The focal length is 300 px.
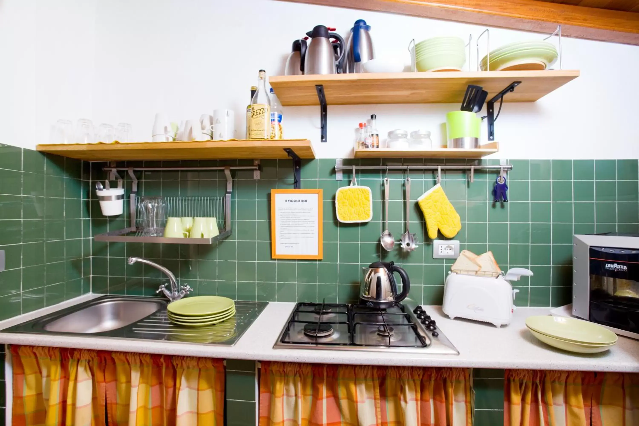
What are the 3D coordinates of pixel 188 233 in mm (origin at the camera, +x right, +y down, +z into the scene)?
(-634, 102, 1445)

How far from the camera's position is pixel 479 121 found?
4.52 feet

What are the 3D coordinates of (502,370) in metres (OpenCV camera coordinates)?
(0.63, 0.54, 1.03)

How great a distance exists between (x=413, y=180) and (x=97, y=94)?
5.89ft

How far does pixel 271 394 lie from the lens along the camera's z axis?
1102 mm

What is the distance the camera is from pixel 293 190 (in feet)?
5.11

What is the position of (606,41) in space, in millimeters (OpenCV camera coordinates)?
(1433, -857, 1491)

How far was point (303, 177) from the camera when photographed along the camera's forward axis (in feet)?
5.16

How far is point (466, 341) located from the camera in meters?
1.12

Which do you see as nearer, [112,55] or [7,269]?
[7,269]

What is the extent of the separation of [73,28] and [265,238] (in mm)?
1483

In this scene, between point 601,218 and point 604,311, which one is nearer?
point 604,311

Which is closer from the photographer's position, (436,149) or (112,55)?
(436,149)

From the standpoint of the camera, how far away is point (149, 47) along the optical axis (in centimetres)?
165

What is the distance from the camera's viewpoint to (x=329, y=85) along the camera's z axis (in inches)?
53.0

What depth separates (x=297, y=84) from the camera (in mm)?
1333

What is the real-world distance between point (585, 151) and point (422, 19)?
1.06 metres

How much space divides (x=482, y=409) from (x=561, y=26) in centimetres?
175

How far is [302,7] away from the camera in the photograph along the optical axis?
5.14ft

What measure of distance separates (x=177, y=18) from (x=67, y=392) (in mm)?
1843

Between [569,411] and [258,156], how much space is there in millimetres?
1622
